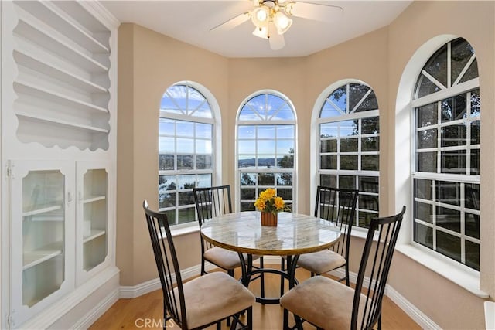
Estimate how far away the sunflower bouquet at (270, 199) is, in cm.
196.0
